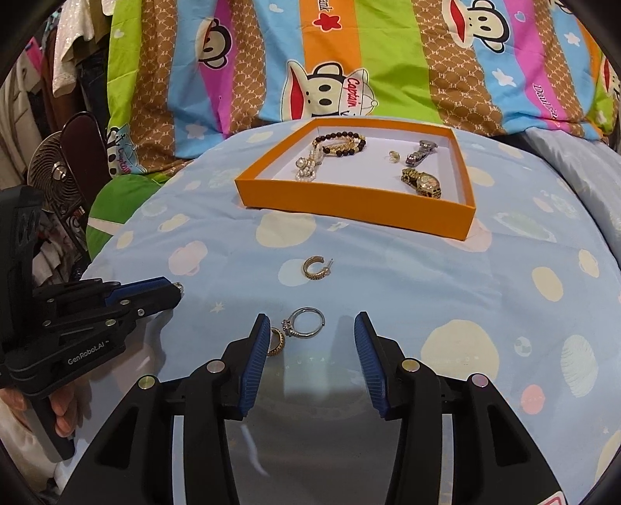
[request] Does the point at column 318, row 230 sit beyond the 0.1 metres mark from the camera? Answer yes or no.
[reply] Yes.
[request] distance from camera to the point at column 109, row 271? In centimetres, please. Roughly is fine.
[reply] The camera is 21 centimetres from the point at column 109, row 271.
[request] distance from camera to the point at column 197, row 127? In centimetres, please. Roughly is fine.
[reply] Around 54 centimetres.
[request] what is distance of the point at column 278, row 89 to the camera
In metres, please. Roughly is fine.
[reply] Depth: 0.46 metres.
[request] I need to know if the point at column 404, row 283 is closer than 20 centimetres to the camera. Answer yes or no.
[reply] Yes.
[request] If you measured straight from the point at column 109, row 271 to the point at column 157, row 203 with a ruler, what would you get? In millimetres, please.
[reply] roughly 129 millimetres
